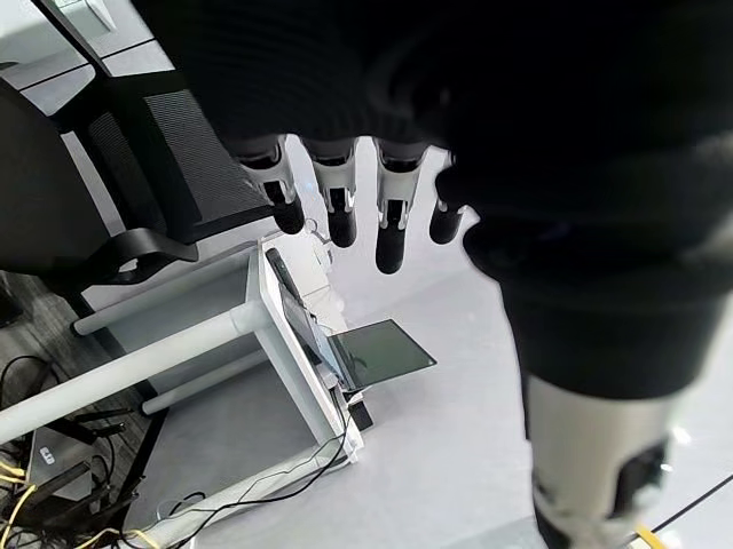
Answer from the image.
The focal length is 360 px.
<question>Quick one: depth of the spot at (65, 90)?</question>
<answer>93.7 centimetres</answer>
<question>Distance of the spot at (560, 528) from the lens?</question>
<answer>10.7 centimetres</answer>
<question>How much more distant from the viewpoint is the spot at (195, 422) than the spot at (550, 389)?</question>
<answer>95.5 centimetres</answer>
